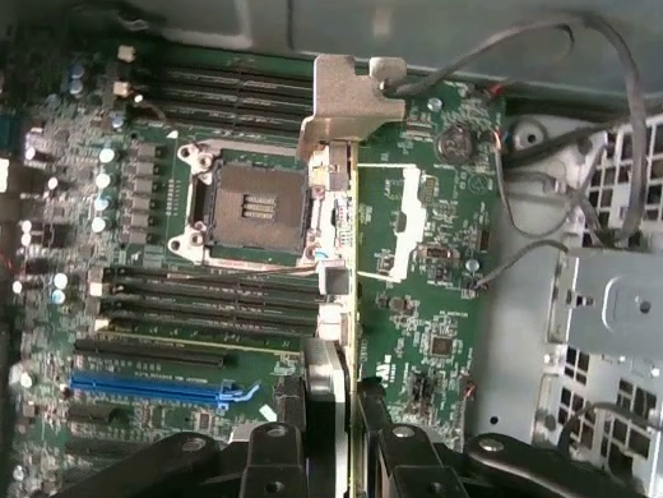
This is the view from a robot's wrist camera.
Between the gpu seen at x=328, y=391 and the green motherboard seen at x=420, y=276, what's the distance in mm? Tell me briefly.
Just about 185 millimeters.

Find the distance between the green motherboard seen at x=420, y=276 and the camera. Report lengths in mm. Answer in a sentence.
It's about 314 millimeters away.

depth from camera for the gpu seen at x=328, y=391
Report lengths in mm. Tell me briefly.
Depth: 139 millimeters.

